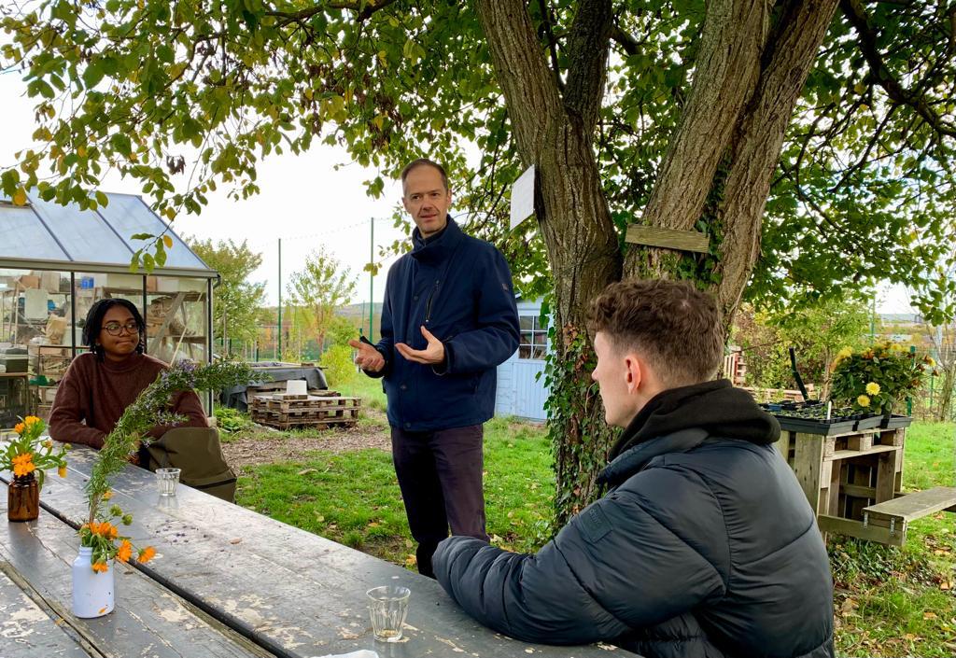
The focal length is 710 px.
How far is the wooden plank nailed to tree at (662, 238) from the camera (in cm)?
304.7
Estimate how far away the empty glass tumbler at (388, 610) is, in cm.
132.9
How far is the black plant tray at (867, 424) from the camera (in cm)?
488.7
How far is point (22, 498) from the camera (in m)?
2.141
